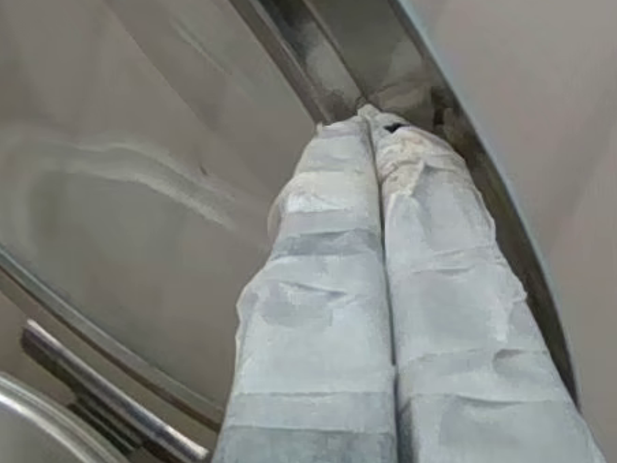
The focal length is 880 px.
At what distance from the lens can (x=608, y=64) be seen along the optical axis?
0.286m

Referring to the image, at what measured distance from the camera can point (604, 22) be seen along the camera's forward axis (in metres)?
0.284

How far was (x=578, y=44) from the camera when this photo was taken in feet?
0.951

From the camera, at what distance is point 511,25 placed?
30.1 centimetres

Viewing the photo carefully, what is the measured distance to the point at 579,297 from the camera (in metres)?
0.307

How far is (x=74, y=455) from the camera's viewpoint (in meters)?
0.362

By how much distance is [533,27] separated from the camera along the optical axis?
29.7 cm

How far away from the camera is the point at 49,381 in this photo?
1.305 feet
